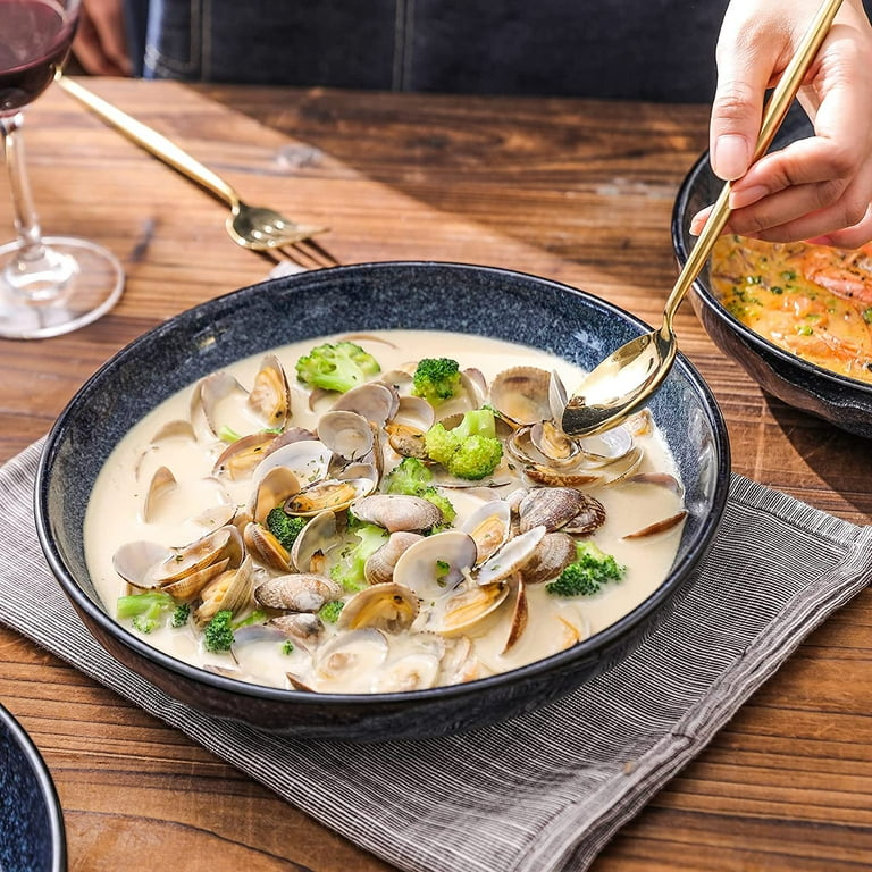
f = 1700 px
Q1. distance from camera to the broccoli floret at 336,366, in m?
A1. 0.728 metres

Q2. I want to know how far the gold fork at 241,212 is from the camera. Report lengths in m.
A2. 0.886 metres

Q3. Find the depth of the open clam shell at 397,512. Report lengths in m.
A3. 0.639 metres

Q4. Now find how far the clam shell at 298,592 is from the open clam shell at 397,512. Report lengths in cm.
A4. 5.0 centimetres

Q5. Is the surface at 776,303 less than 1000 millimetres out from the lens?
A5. Yes

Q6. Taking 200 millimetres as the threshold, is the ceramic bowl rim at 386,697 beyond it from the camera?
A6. Yes

